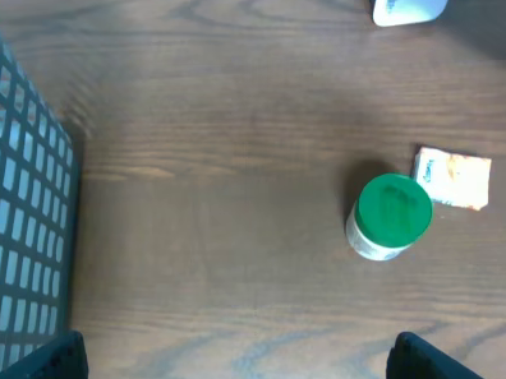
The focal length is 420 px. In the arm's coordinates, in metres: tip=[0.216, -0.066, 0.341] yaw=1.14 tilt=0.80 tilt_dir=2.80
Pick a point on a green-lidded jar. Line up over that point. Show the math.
Green-lidded jar: pixel (391, 213)
Spot straight below the gripper: (260, 356)
Offset right in the image ≈ 0.120 m
Offset up in the image ≈ 0.122 m
Image right, in the arm's axes = (cos(yaw), sin(yaw)) = (cos(1.14), sin(1.14)) = (0.418, 0.909)
Image up, in the arm's axes = (-sin(yaw), cos(yaw)) = (-0.909, 0.418)
Move = offset right × image right + offset up × image up = 0.120 × (0.418, 0.909) + 0.122 × (-0.909, 0.418) = (-0.061, 0.160) m
Goal = tip + move = (0.216, -0.066) + (-0.061, 0.160) = (0.155, 0.094) m
Length of the move = √((-0.061)² + 0.160²) = 0.171 m
Lined up already (within 0.02 m)? 0.171 ≥ 0.02, so no
